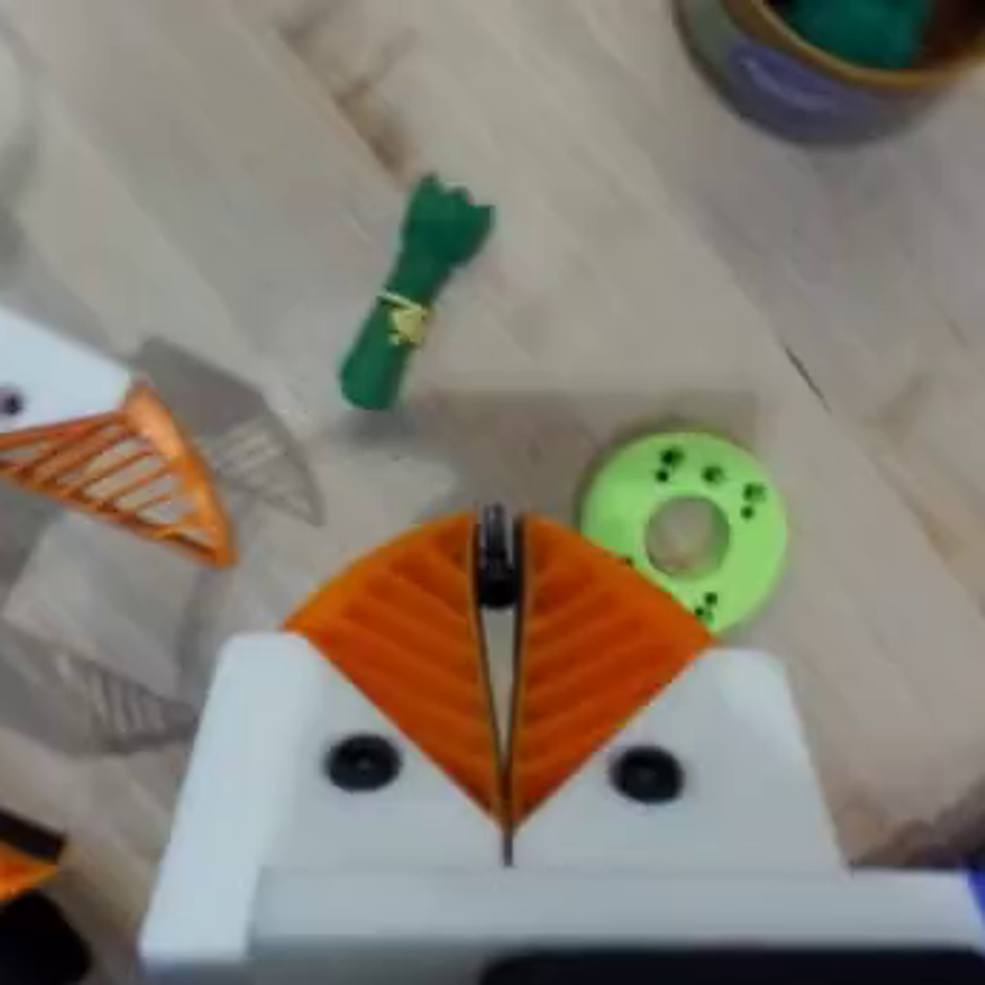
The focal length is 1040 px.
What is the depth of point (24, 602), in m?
0.452
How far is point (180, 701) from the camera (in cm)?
45.9
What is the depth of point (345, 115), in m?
0.441
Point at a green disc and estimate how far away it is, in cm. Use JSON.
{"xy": [684, 465], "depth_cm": 44.1}
